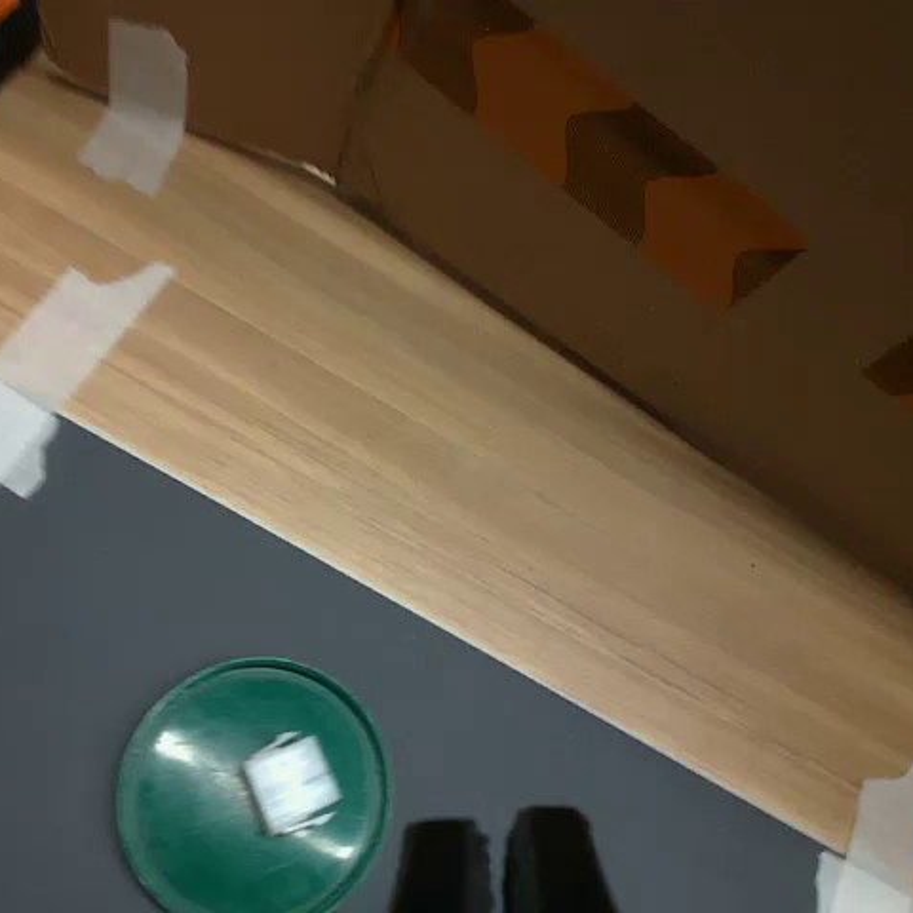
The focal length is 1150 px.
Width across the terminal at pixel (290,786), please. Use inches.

1.0

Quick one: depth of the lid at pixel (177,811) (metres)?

0.382

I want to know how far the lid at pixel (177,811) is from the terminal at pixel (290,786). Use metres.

0.037

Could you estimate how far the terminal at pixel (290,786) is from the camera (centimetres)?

38.7

